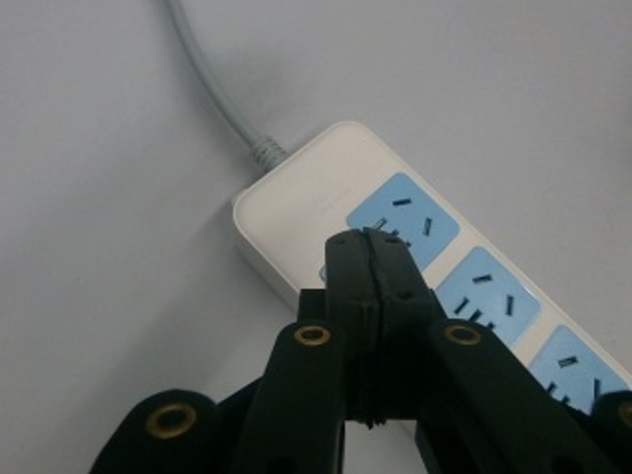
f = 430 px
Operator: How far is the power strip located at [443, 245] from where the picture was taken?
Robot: Around 165 millimeters.
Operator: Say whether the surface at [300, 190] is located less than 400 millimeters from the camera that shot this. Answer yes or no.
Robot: Yes.
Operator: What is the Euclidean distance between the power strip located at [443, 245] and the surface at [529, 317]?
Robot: Around 41 millimeters.
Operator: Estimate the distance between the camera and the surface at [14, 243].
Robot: Around 171 millimeters.
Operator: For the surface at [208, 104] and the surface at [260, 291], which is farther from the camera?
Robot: The surface at [208, 104].
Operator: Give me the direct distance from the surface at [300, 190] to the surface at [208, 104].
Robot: Around 76 millimeters.
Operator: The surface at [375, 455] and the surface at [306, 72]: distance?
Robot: Around 179 millimeters.
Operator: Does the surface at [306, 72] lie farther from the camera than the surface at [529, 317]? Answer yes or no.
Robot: Yes.
